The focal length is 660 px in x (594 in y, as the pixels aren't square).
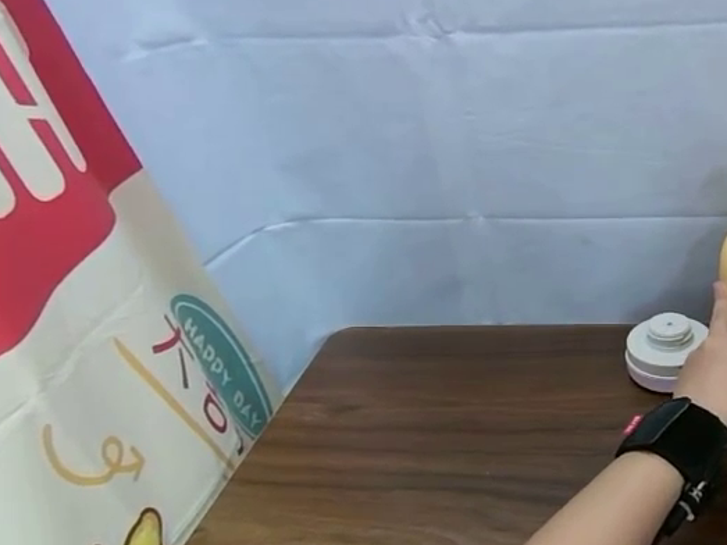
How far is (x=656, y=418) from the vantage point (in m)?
0.399

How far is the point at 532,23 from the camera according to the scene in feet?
1.763

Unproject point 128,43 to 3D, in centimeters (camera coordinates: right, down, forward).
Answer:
(-18.6, -21.3, 67.3)

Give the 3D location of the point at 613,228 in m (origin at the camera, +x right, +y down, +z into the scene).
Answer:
(0.245, -0.052, 0.632)

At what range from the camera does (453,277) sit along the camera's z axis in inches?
29.82

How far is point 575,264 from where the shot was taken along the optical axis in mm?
680

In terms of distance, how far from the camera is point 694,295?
0.635 m

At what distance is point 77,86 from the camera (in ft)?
2.052

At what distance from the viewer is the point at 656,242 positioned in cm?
62.5

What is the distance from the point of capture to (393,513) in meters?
0.590

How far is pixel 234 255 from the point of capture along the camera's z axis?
0.799 m
